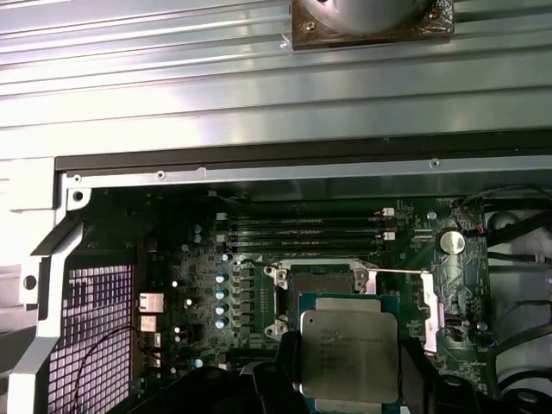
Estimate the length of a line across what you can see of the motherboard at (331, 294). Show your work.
Real span ≈ 30.3 cm
Opposite edges: (138, 296), (489, 293)
Apparent span = sqrt((489 - 138)^2 + (296 - 293)^2) = 351 px
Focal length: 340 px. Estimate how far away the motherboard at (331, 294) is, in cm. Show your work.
Distance from the camera = focal length * real span / apparent span = 340 * 30.3 / 351 = 29.4 cm
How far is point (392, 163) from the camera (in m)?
0.162
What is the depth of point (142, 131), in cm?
37.1
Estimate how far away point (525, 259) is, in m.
0.296
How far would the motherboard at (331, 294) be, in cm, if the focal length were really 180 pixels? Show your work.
Distance from the camera = focal length * real span / apparent span = 180 * 30.3 / 351 = 15.5 cm
